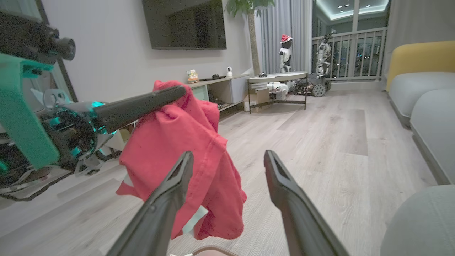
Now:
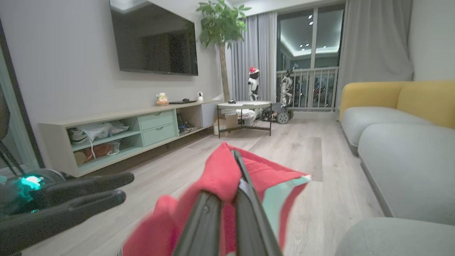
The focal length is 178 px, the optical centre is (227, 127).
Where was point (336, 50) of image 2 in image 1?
[383, 9]
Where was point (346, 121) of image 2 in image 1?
[395, 89]
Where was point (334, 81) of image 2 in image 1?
[381, 45]
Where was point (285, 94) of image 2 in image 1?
[323, 62]
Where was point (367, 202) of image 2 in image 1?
[421, 176]
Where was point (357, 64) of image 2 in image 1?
[411, 22]
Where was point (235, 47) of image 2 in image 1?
[264, 13]
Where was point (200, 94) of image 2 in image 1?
[229, 69]
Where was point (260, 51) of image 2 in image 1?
[292, 16]
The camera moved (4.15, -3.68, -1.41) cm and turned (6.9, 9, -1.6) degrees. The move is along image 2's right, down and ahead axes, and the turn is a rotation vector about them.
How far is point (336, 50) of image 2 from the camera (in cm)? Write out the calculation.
Same point in image 1: (383, 9)
Lens distortion: too large to triangulate
Depth ≈ 334.8 cm
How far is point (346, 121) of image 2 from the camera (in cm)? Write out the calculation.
Same point in image 1: (395, 89)
Lens distortion: small
With the camera's turn undone = (395, 89) rotated by (-6.9, -9, 1.6) degrees = (347, 118)
Shift in y = 118 − 121 = -3 px, too small to triangulate
Depth ≈ 220.4 cm
